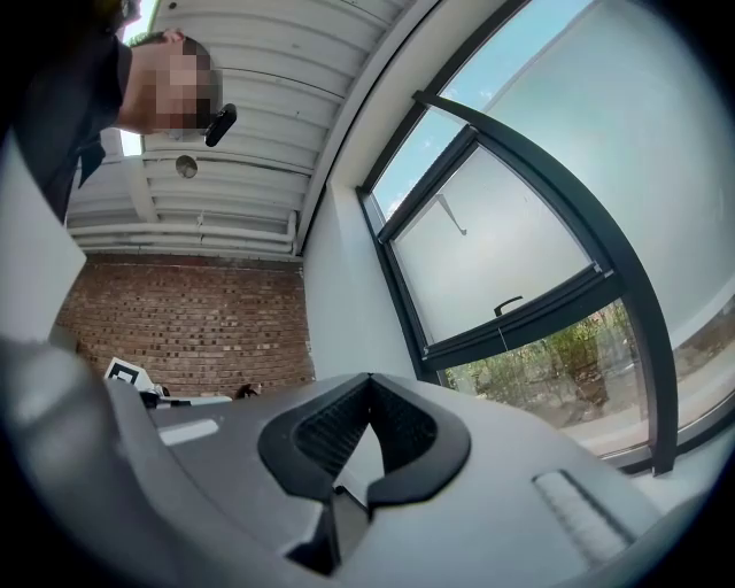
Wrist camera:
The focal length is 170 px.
The spot at pixel 294,252 closer than 0.8 m to the lens? Format: JSON
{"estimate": false}

What's the camera's distance to the spot at pixel 229,203, in m? No need to be exact. Format: JSON
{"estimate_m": 1.5}

i need the depth for the spot at pixel 381,298
Answer in m. No need to be exact. Format: JSON
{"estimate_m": 1.0}

Is the spot at pixel 415,207 farther from the camera than the spot at pixel 295,219, or is it the other way around? Format: JSON
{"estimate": "spot at pixel 295,219"}

How long would a straight line from the spot at pixel 229,203 to the spot at pixel 381,298 be, in m? No need to be exact. Format: JSON
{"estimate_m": 2.0}

Which is the closer of the two, the spot at pixel 422,155 or the spot at pixel 307,263? Format: JSON
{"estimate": "spot at pixel 422,155"}

What's the 3D distance the spot at pixel 307,263 to the spot at pixel 415,207, in m? No need to be exact. Format: JSON
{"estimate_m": 1.4}

